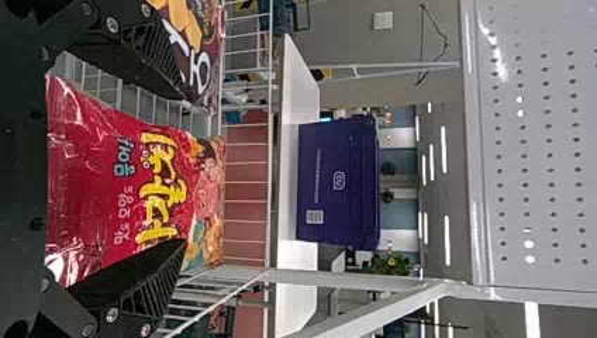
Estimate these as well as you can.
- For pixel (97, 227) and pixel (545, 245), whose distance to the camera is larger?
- Of pixel (97, 227) and pixel (545, 245), the one sitting further away is pixel (545, 245).
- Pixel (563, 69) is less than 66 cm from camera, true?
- yes
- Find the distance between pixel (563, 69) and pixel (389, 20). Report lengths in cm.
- The segment joining pixel (563, 69) and pixel (389, 20) has a length of 202.9 cm.
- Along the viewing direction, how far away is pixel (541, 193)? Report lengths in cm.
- The camera sees pixel (541, 193) at a depth of 32.9 cm.
